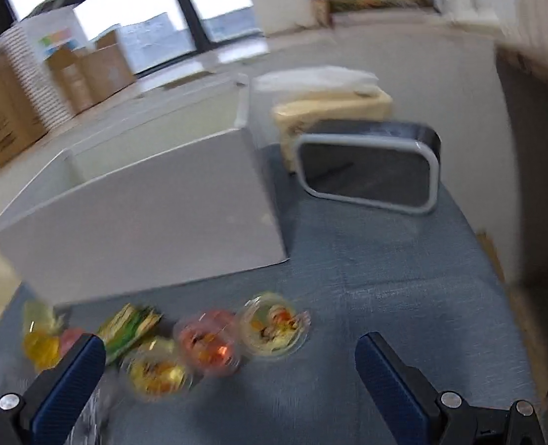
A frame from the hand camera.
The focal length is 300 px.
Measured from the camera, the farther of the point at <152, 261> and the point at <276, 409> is the point at <152, 261>.
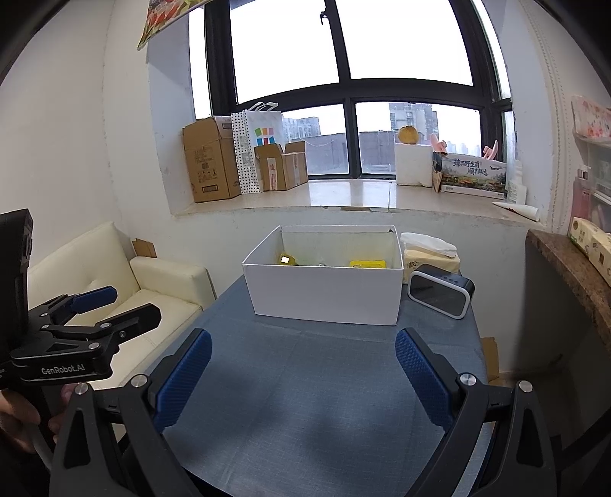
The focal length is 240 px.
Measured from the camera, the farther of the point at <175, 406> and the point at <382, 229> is the point at <382, 229>.
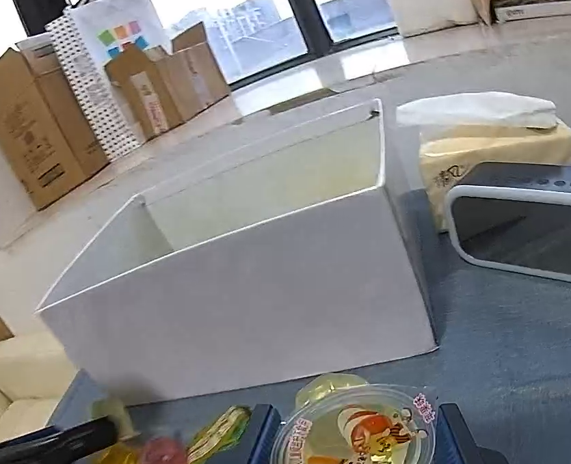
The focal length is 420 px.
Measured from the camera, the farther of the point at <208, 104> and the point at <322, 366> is the point at <208, 104>.
